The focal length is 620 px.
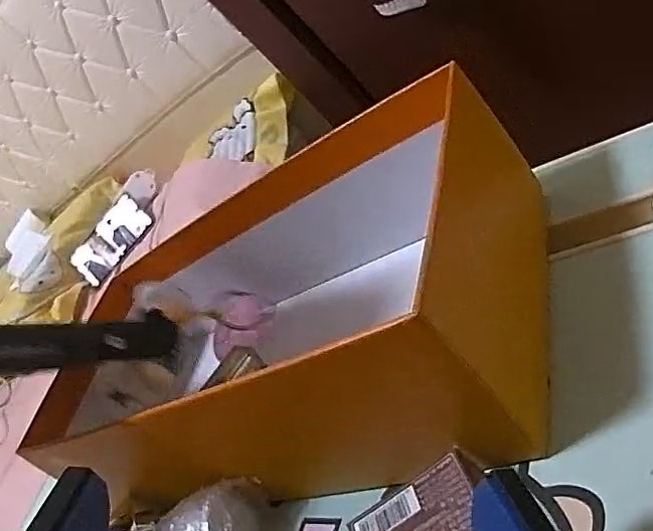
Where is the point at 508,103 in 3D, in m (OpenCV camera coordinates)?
(0.242, -0.217, 0.776)

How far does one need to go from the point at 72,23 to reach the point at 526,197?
849 millimetres

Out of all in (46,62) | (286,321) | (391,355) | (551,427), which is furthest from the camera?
(46,62)

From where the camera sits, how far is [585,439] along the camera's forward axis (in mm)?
154

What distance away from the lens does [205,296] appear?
0.336 metres

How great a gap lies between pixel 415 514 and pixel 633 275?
0.102m

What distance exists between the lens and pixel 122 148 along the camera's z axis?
1.021 metres

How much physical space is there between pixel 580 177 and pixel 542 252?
0.144 ft

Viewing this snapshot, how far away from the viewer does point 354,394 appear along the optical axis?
0.154 m

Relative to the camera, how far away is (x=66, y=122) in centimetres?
100.5

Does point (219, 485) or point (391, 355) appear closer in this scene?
point (391, 355)

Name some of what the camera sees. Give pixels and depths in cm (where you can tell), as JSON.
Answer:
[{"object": "clear plastic wrapper", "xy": [205, 527]}, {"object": "box", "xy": [387, 386], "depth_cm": 14.9}]

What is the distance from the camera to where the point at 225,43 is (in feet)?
2.675

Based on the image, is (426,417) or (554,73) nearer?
(426,417)

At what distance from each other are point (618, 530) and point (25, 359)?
0.662ft

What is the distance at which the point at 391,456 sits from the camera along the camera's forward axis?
0.174 meters

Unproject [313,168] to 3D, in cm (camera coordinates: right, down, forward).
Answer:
(-0.5, -4.1, 26.0)

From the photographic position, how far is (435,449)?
0.167 meters
